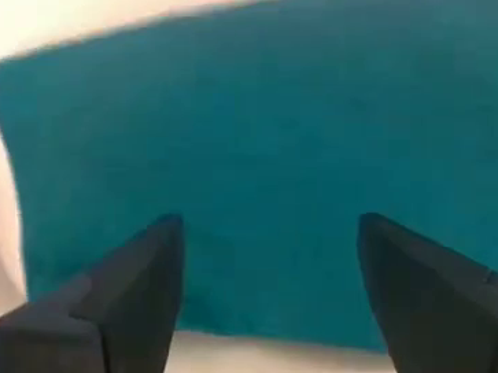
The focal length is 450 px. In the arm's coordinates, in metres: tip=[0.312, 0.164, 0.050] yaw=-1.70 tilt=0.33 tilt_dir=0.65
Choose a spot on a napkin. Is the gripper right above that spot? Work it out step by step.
Napkin: pixel (346, 110)
Where the gripper would land: (299, 198)
Gap right in the image ≈ 0.015 m
Gap up in the image ≈ 0.031 m
Image right, in the arm's axes = (cos(yaw), sin(yaw)) = (cos(-1.70), sin(-1.70)) = (-0.129, -0.992)
Image up, in the arm's axes = (-sin(yaw), cos(yaw)) = (0.992, -0.129)
Move = gap right × image right + gap up × image up = 0.015 × (-0.129, -0.992) + 0.031 × (0.992, -0.129) = (0.029, -0.019) m
New position = tip + move = (0.312, 0.164) + (0.029, -0.019) = (0.341, 0.145) m
Length of the move = √(0.029² + (-0.019)²) = 0.035 m
Lined up (within 0.02 m)? 0.035 ≥ 0.02, so no
